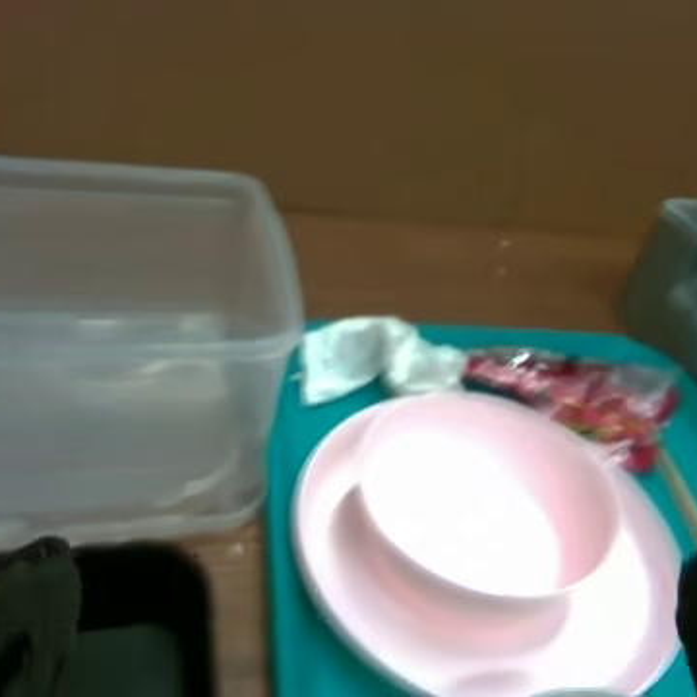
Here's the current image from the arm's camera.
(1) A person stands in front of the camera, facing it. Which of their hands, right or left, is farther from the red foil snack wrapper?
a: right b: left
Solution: a
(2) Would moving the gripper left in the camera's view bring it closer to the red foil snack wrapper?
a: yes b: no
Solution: b
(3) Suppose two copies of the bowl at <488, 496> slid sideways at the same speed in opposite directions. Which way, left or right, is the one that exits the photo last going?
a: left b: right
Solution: a
